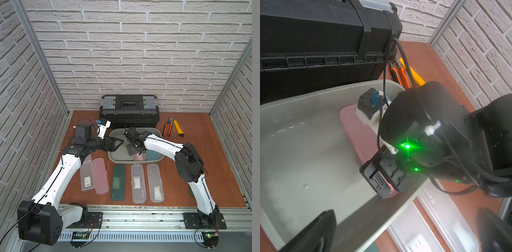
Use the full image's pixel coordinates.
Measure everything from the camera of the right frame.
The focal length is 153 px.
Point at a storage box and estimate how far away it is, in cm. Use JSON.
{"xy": [291, 153], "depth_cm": 27.2}
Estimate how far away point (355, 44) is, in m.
0.296
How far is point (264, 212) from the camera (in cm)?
18.3
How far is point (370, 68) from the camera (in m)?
0.370
